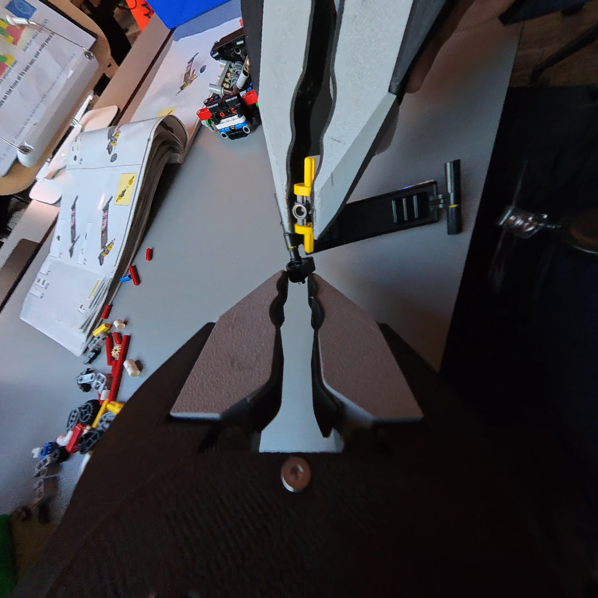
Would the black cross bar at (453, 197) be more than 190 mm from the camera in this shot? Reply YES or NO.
NO
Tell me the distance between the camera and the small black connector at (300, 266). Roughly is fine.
137 mm
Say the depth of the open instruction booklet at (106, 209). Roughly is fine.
306 mm
